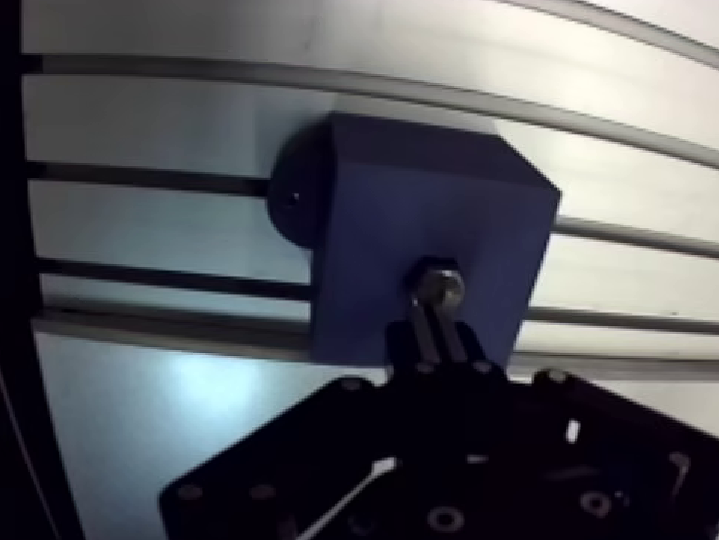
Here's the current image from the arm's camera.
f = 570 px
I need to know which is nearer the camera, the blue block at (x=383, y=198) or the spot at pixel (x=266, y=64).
the blue block at (x=383, y=198)
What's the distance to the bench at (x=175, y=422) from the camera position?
28.5 centimeters
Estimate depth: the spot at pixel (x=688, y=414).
31.8 centimeters
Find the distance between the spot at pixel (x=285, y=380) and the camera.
27.7 centimeters
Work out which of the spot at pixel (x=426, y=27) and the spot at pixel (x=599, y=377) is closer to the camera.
the spot at pixel (x=426, y=27)
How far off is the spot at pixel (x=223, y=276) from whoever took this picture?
26.0 centimeters
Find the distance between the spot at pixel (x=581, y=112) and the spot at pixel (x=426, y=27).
8.0 centimeters
